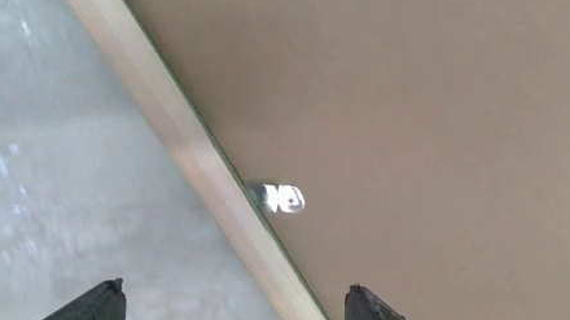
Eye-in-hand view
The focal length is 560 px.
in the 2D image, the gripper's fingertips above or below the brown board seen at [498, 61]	below
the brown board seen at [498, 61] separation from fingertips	13.6 centimetres
